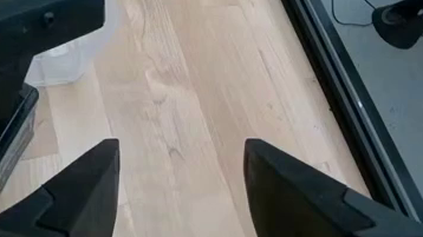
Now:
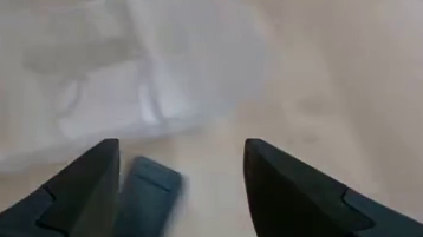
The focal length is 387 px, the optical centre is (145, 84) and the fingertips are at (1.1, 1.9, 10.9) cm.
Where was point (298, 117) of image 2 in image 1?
[159, 84]
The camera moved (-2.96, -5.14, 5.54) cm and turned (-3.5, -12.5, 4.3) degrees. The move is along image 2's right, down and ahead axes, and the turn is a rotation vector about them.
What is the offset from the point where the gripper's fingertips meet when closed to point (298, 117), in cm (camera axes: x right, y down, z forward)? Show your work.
Match in image 1: (159, 84)
Lens distortion: small
Corrected for the turn = (159, 84) rotated by (3.5, 12.5, -4.3) degrees = (245, 56)
Shift in y = 56 - 117 = -61 px
Pixels from centre = 56 - 84 = -28 px
Depth = (focal length * move down - pixels from centre * move ahead) / shift = (387 * (-5.14) - (-28) * 5.54) / (-61) = (-1989.18 - (-155.12)) / (-61) = -1834.06 / (-61) = 30.1 cm
Right of the camera = (x - centre x) * depth / focal length = (298 - 145) * 30.1 / 387 = 11.9 cm
Down from the camera = (y - centre y) * depth / focal length = (117 - 84) * 30.1 / 387 = 2.6 cm
From the fingertips = (right, down, depth) - fingertips = (11.9, 2.6, 30.1) - (1.1, 1.9, 10.9) = (10.8, 0.7, 19.2) cm
Between the fingers? no
